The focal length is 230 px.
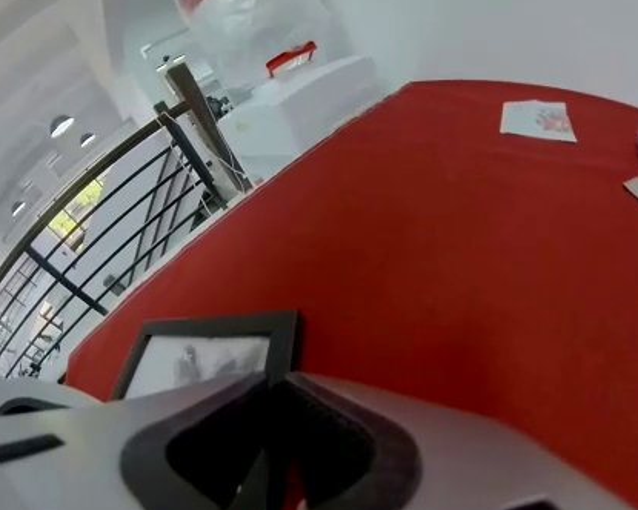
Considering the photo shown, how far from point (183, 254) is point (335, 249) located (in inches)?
7.64

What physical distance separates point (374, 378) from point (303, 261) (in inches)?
3.99

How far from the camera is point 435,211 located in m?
0.176

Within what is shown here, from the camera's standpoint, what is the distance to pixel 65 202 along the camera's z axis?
992 mm

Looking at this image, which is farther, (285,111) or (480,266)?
(285,111)

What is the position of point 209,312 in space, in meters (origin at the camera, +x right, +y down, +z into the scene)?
(-0.090, 0.049, 0.177)

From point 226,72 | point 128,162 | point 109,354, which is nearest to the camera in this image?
point 109,354

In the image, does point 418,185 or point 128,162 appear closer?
point 418,185

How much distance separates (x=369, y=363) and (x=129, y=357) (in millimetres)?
181

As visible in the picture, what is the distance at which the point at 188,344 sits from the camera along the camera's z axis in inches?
5.45

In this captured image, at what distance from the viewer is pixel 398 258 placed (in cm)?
15.8

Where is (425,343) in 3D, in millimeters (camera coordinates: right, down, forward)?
(57, 45, 116)

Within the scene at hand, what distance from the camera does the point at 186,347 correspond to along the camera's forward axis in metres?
0.137

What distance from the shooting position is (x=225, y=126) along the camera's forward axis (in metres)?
0.484

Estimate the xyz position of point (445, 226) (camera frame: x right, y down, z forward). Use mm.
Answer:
(91, -20, 163)

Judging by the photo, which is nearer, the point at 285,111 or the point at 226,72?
the point at 285,111

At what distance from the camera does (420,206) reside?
18.5 cm

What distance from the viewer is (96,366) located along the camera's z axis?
0.545 feet

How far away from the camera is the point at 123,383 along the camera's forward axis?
0.126 meters

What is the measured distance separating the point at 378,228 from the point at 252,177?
49.7 cm

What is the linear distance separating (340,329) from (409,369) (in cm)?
4.4

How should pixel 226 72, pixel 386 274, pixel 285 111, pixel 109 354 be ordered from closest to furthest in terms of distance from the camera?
1. pixel 386 274
2. pixel 109 354
3. pixel 285 111
4. pixel 226 72
